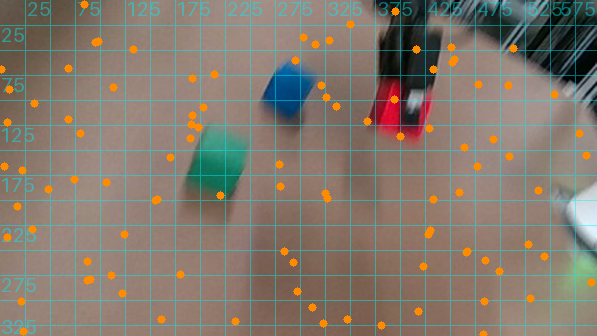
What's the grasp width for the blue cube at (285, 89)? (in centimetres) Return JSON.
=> {"answer_cm": 5.4}
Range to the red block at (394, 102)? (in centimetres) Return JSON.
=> {"answer_cm": 65.3}
